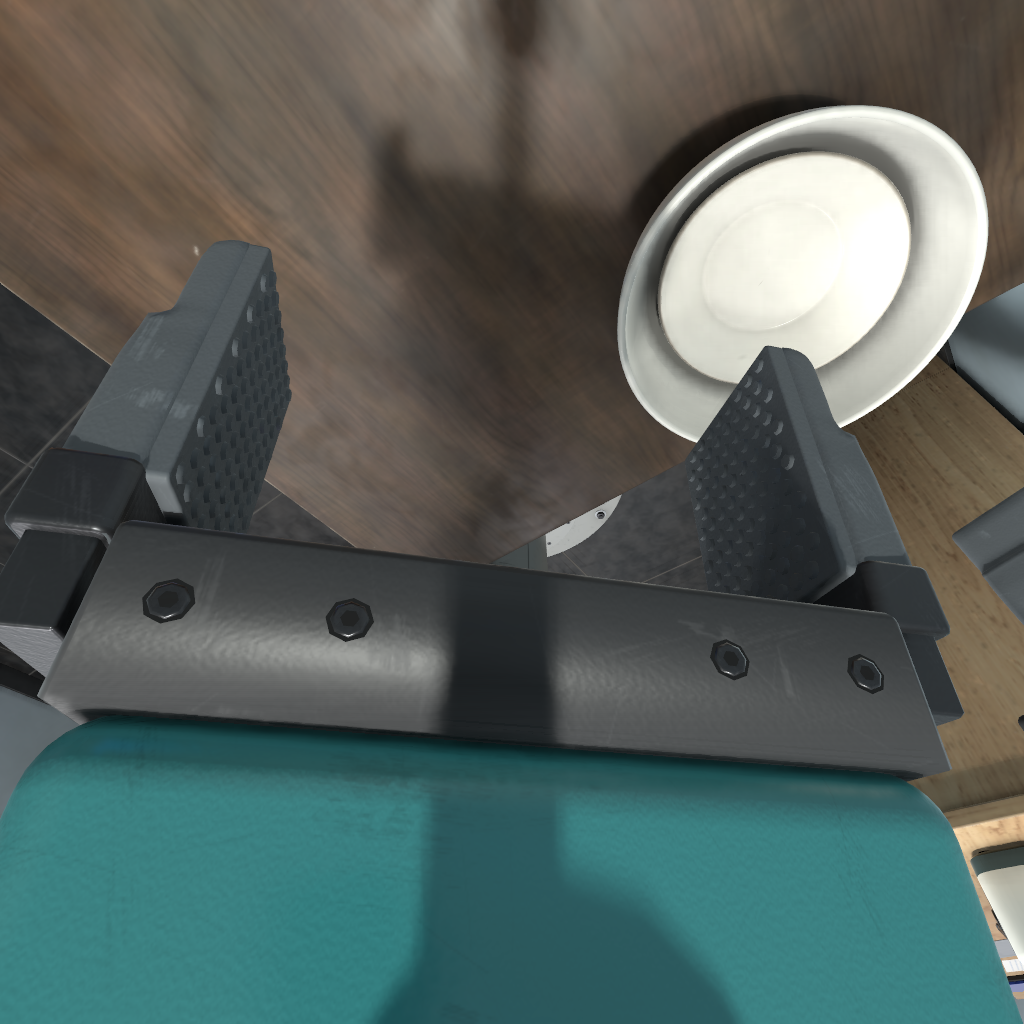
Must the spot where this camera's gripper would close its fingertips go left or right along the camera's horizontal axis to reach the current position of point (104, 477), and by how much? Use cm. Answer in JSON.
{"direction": "left", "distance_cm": 4.9}

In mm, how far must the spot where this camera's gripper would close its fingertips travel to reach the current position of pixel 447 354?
230

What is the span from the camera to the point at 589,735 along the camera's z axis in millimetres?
61

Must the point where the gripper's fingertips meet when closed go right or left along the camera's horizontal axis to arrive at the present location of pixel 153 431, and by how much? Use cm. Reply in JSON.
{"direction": "left", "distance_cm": 4.7}

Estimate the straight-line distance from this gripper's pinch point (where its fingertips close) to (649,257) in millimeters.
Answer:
186

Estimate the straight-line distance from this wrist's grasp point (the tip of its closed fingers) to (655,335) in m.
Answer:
0.203

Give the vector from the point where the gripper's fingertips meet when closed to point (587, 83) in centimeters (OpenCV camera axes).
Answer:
(3.2, -15.6, 13.2)

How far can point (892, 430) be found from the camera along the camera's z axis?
1.103 m

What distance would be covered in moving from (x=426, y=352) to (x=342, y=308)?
51 millimetres

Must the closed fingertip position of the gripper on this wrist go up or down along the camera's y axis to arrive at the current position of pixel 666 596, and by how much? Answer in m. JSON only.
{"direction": "down", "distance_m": 0.040}

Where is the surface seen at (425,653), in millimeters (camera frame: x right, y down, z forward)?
(-9, 15, 62)

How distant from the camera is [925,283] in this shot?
271 mm

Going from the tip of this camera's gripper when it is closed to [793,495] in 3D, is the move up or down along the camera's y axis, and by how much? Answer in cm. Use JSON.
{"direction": "down", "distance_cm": 2.7}

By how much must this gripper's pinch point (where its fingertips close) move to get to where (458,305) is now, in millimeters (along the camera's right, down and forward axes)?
(-30, -83, 199)

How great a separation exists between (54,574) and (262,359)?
0.183 feet

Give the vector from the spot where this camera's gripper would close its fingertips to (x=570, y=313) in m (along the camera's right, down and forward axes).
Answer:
(0.032, -0.080, 0.202)

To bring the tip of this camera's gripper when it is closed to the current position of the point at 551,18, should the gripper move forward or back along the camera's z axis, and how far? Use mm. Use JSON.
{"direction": "forward", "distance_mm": 117}

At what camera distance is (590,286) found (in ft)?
1.049

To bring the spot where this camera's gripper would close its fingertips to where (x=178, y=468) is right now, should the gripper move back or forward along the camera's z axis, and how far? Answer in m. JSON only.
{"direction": "back", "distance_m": 0.050}

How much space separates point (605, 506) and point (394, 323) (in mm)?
1082
